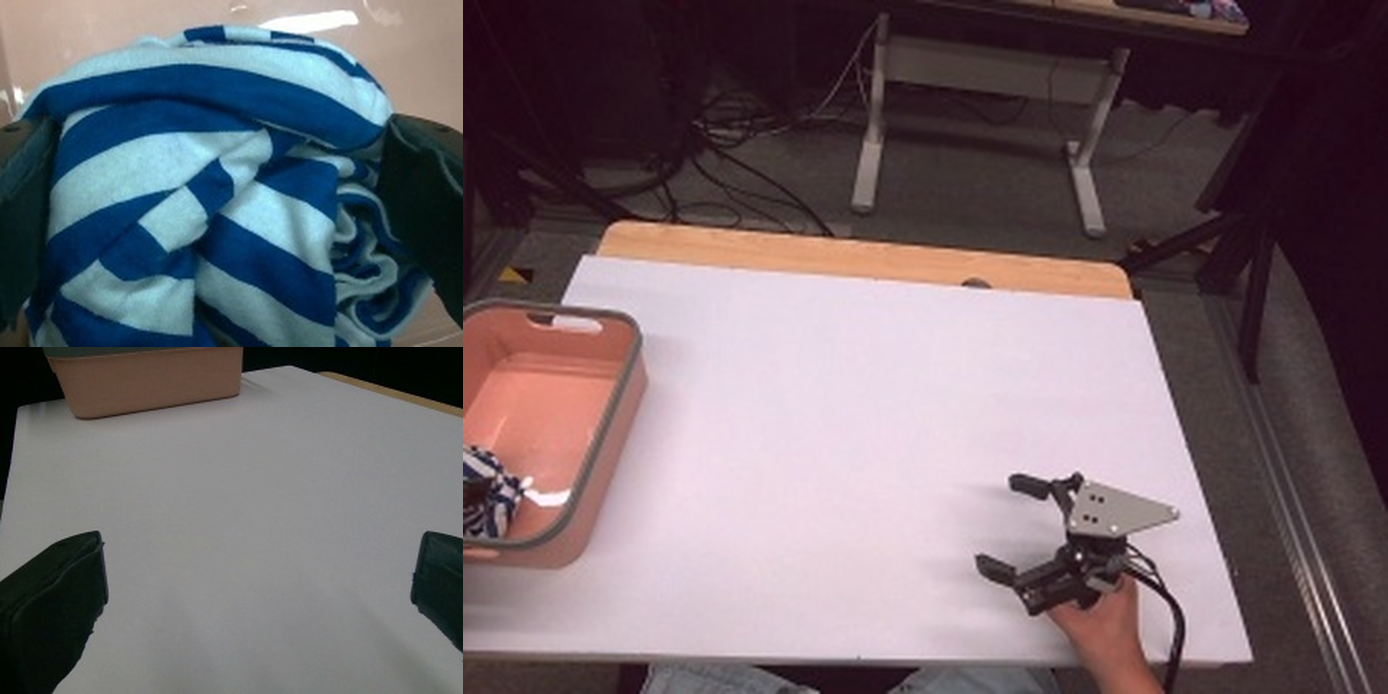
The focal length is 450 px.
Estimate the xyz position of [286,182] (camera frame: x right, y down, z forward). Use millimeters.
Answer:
(11, 2, 97)

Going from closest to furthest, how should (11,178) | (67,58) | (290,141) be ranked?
1. (11,178)
2. (290,141)
3. (67,58)

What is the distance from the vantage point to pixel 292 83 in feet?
0.304

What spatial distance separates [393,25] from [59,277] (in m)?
0.152

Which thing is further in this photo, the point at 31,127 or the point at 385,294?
the point at 385,294

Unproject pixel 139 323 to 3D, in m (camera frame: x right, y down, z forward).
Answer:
(-0.018, 0.029, 0.086)

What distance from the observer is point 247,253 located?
0.308ft

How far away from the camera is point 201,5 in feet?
0.554

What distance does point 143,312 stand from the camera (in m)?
0.086

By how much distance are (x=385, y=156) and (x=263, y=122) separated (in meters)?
0.030

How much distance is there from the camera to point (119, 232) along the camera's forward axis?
0.282ft

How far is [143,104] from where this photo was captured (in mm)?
92

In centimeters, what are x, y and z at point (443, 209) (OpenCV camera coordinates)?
(3.9, 0.7, 8.8)

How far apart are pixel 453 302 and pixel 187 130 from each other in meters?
0.059

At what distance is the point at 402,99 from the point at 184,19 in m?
0.086

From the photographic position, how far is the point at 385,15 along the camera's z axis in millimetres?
176

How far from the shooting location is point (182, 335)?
0.290 feet

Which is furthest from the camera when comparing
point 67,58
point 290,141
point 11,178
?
point 67,58

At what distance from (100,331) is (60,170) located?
3.3cm

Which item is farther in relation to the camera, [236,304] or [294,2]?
[294,2]

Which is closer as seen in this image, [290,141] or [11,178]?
[11,178]

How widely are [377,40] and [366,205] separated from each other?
0.304 feet

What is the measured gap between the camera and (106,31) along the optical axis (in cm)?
16.2
